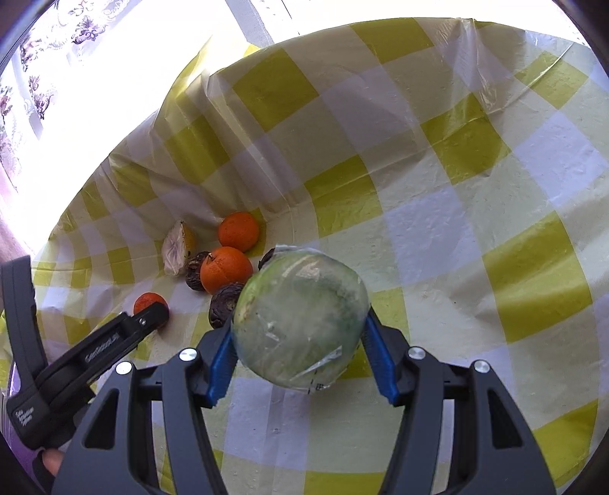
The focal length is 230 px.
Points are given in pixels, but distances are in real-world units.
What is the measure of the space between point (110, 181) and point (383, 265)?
32.0 centimetres

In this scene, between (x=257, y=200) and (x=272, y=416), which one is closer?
(x=272, y=416)

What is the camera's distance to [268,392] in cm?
12.6

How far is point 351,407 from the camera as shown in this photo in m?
0.10

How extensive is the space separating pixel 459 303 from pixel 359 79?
17.2 centimetres

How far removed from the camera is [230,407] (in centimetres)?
12.5

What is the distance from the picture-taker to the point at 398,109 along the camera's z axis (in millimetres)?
145

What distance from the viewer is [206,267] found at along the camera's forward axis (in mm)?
178

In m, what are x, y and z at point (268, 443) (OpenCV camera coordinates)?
(-0.021, 0.112, 0.101)

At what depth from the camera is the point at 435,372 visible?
6.1 centimetres

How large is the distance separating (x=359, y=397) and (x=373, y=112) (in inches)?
7.56

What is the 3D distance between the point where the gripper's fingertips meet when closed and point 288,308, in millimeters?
38

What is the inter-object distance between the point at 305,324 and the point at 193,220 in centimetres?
20.7

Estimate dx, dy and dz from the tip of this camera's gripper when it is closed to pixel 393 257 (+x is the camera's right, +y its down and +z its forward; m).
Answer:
(0.060, -0.032, 0.024)

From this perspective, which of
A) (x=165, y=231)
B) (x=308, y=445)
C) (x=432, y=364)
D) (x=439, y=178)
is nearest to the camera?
(x=432, y=364)

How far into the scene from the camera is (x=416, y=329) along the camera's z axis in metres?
0.12

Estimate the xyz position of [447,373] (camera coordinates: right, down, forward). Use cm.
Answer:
(5.2, 4.4, 6.5)

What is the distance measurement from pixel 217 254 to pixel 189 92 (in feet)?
0.51

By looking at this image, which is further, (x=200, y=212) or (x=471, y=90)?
(x=200, y=212)

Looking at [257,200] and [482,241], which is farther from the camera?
[257,200]

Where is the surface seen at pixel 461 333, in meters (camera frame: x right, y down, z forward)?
(0.089, 0.047, 0.104)

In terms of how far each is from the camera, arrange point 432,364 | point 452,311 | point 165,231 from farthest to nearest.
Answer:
point 165,231, point 452,311, point 432,364

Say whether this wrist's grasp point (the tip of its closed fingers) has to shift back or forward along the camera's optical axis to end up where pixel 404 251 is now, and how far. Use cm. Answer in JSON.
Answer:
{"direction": "forward", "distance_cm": 2.1}

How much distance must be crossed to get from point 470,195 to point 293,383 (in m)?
0.15

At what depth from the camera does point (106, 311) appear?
267 mm

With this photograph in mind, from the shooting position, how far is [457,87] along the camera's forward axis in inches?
4.66

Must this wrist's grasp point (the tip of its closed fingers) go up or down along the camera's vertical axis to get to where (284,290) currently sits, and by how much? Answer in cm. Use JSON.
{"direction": "up", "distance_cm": 2.0}
